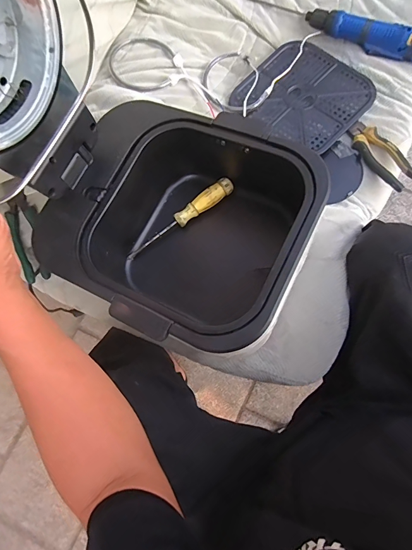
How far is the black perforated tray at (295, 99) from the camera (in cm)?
66.5
